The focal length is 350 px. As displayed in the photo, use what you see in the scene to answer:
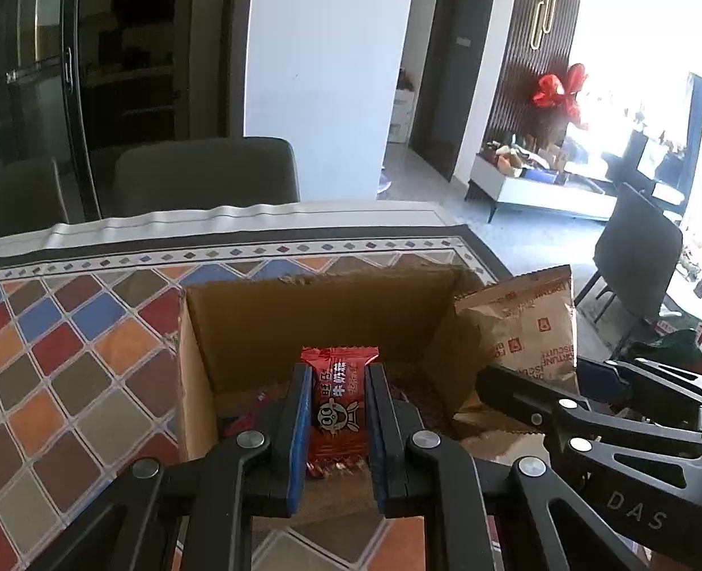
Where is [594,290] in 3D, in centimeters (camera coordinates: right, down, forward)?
(160.2, 3.0, 189.0)

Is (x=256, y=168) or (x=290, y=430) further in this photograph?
(x=256, y=168)

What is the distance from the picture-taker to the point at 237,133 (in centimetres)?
119.6

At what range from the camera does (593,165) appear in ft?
8.615

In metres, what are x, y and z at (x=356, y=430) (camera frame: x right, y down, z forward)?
(0.002, 0.050, 0.114)

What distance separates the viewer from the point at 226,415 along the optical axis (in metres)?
0.290

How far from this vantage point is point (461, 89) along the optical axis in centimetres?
264.2

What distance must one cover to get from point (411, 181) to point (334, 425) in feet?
9.288

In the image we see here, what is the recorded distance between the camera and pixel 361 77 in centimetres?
118.7

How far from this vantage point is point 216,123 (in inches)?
50.22

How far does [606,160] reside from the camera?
2628mm

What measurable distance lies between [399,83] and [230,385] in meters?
3.657

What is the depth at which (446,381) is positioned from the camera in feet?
1.096

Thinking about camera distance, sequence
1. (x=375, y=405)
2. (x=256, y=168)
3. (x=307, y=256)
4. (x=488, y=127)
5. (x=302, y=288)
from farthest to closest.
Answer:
(x=488, y=127) > (x=256, y=168) > (x=307, y=256) > (x=302, y=288) > (x=375, y=405)

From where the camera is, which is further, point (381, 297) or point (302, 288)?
point (381, 297)

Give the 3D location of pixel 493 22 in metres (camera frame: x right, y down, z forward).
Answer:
(1.073, -1.922, 1.860)

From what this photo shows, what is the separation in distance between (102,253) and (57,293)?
109 millimetres

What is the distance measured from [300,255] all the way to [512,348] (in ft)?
1.354

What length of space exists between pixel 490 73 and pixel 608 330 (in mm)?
1918

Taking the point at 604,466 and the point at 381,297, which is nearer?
the point at 604,466

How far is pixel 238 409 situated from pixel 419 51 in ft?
12.066

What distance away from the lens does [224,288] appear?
230mm

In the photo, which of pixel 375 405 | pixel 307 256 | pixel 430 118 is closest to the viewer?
pixel 375 405
